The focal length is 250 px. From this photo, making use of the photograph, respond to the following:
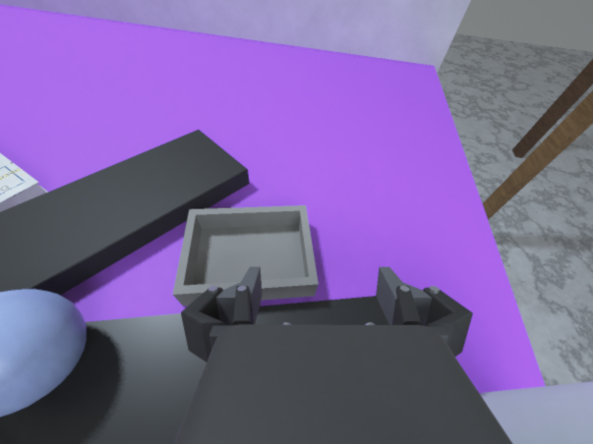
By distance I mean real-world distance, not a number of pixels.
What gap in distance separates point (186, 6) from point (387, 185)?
0.56 metres

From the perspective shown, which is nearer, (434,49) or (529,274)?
(434,49)

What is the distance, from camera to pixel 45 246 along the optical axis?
0.20 m

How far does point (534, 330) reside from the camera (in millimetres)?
1087

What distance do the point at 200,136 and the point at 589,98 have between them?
114.8 cm

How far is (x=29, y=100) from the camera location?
361mm

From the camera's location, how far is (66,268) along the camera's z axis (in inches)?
7.54

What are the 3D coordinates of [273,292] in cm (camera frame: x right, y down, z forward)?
(-1.7, 5.5, 19.8)

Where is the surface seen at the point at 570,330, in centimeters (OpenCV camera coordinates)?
(119.0, 47.1, 109.6)

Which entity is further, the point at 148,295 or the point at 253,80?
the point at 253,80

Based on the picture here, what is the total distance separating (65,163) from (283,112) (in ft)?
0.91

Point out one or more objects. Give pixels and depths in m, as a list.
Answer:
- box (105, 215): 0.222 m
- ball (28, 348): 0.132 m
- tray (245, 246): 0.235 m

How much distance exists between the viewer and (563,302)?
3.849 feet

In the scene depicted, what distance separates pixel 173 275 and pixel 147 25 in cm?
62.9

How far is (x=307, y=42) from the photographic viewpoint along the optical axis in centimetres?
52.9

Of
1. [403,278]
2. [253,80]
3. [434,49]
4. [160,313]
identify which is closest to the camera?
[160,313]

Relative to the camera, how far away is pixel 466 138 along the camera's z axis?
6.333 ft

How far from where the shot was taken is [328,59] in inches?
19.93
